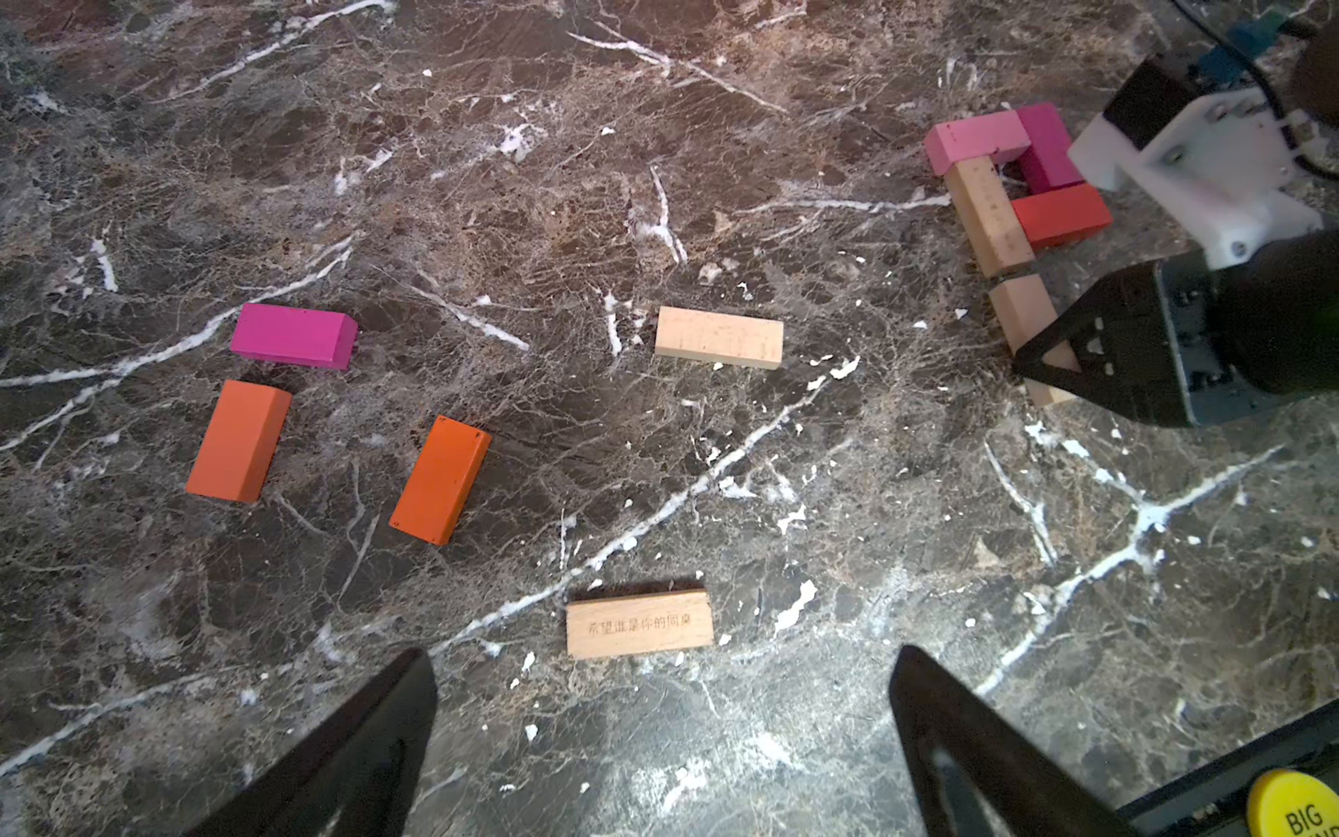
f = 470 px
depth of the marble tabletop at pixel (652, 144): 12.8 in
d(the dark magenta block at pixel (1050, 144), the bright magenta block at pixel (293, 335)): 19.5 in
the bright magenta block at pixel (293, 335) width across: 1.2 in
nearest to cam (the bright magenta block at pixel (293, 335)|the dark magenta block at pixel (1050, 144)): The bright magenta block
length of the inscribed tan block at pixel (639, 623): 2.9 in
